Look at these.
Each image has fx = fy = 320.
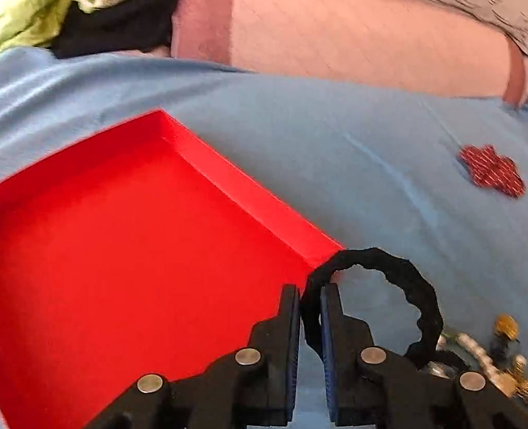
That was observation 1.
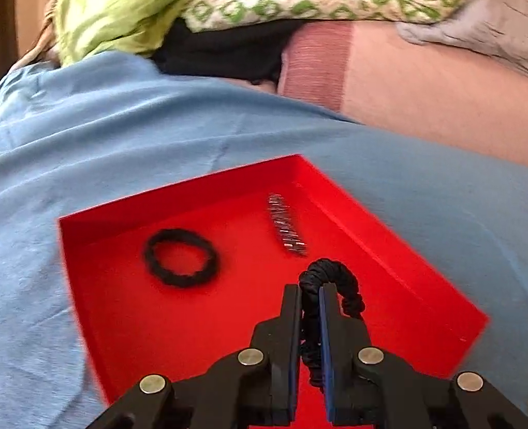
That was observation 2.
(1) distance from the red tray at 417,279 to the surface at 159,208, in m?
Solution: 0.219 m
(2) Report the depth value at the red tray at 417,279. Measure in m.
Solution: 0.230 m
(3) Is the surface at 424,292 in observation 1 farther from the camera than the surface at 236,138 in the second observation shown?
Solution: Nope
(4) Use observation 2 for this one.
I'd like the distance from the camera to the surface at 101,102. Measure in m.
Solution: 0.367 m
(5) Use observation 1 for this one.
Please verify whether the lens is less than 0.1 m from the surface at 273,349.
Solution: Yep
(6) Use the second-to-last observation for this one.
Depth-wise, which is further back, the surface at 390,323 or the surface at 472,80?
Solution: The surface at 472,80
